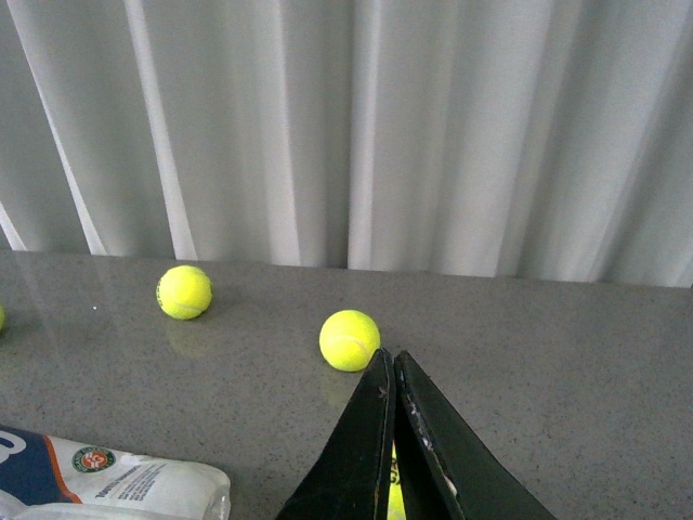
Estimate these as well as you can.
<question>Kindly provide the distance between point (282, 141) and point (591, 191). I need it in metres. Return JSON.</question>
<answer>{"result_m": 0.436}</answer>
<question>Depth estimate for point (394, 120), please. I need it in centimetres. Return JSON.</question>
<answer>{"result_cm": 56.2}</answer>
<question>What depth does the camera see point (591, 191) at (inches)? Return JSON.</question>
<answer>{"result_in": 23.7}</answer>
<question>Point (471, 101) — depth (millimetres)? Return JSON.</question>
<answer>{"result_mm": 552}</answer>
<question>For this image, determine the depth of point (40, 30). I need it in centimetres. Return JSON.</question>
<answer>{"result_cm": 51.7}</answer>
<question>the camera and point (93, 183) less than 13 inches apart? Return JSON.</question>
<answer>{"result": false}</answer>
